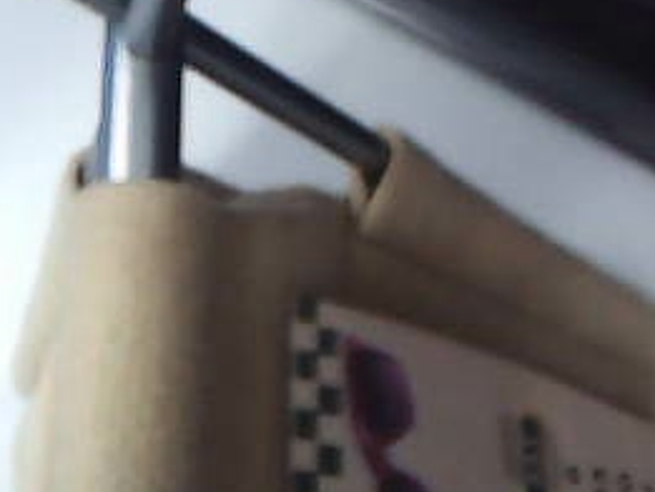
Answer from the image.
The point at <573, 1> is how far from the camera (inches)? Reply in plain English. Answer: Measured from the camera, the point at <573, 1> is 8.8 inches away.
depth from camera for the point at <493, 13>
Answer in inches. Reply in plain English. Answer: The z-distance from the camera to the point at <493, 13> is 9.2 inches.
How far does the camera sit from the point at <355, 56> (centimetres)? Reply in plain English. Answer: From the viewpoint of this photo, the point at <355, 56> is 25.9 centimetres away.
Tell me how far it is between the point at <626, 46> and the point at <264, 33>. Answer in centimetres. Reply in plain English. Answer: The Euclidean distance from the point at <626, 46> to the point at <264, 33> measures 8.4 centimetres.
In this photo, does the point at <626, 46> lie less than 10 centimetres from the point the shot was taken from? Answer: Nope.
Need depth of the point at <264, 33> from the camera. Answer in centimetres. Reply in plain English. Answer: The distance between the lens and the point at <264, 33> is 26.4 centimetres.
